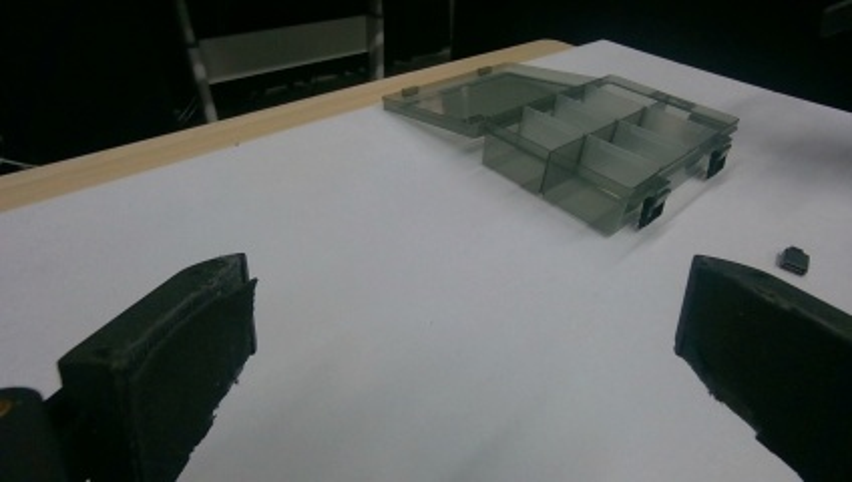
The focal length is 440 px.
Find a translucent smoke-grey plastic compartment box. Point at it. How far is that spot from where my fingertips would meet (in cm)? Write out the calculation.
Where the fingertips would meet: at (463, 270), depth ≈ 11.4 cm
Translucent smoke-grey plastic compartment box: at (599, 141), depth ≈ 33.5 cm
Forward = object depth - fingertip depth = 33.5 - 11.4 = 22.1 cm
Right of the fingertips ≈ 12.4 cm
Down from the fingertips ≈ -8.4 cm
Total distance = sqrt(forward^2 + right^2 + down^2) = sqrt(22.1^2 + 12.4^2 + (-8.4)^2) = 26.7 cm
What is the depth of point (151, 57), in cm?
120.1
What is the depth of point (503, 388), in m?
0.22
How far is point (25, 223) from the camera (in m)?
0.29
